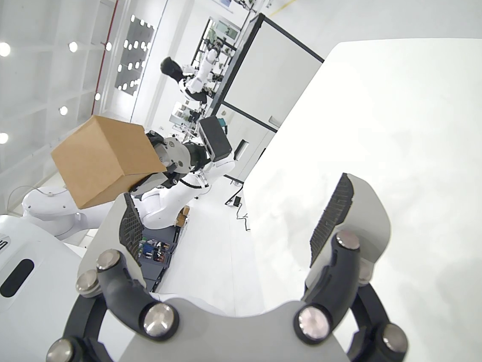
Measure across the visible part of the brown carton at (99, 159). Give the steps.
Actual size ≈ 12.1 cm
Opposite edges: (64, 180), (145, 134)
Size in pixels = √((145 - 64)² + (180 - 134)²) = 93 px
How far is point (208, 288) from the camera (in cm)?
250.2
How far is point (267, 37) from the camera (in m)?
0.789
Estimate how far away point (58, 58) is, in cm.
433.6
